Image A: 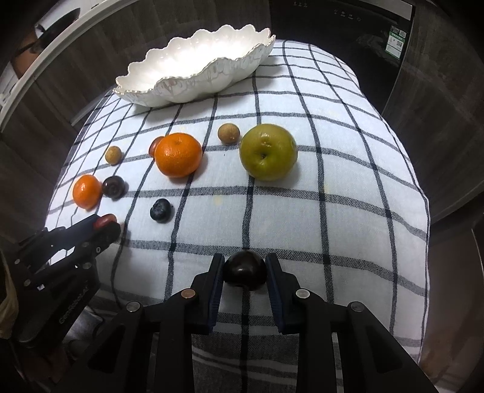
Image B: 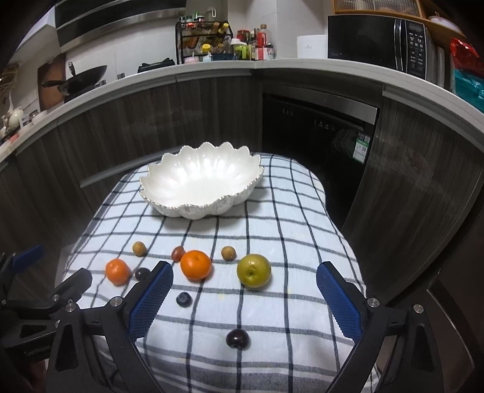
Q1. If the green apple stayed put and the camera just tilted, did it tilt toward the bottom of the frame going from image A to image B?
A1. No

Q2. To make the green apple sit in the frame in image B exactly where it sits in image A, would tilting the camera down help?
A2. Yes

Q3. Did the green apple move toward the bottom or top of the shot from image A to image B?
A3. Bottom

